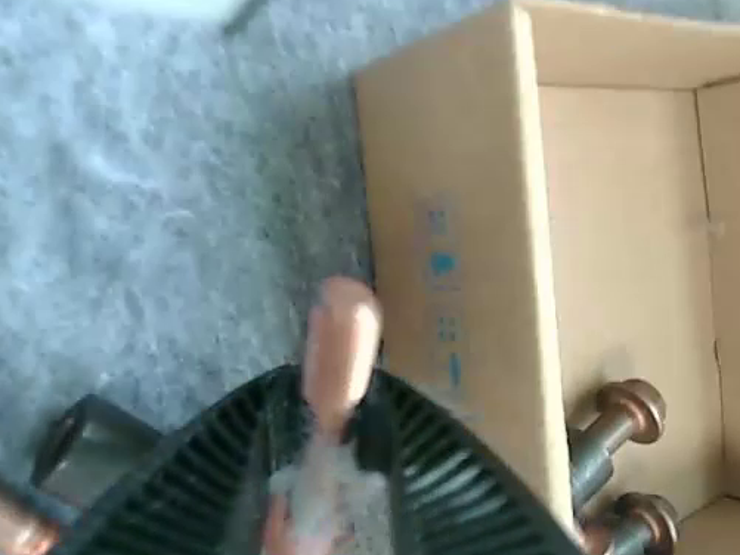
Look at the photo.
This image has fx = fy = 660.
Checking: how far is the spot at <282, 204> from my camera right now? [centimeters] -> ~14.8 cm.
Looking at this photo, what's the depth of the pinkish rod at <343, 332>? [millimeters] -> ~104 mm.
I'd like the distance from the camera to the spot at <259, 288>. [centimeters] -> ~14.5 cm.
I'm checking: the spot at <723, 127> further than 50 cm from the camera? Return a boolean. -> False
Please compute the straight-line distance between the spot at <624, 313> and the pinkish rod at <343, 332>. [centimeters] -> ~13.7 cm.
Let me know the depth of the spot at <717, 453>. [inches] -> ~9.5 in.
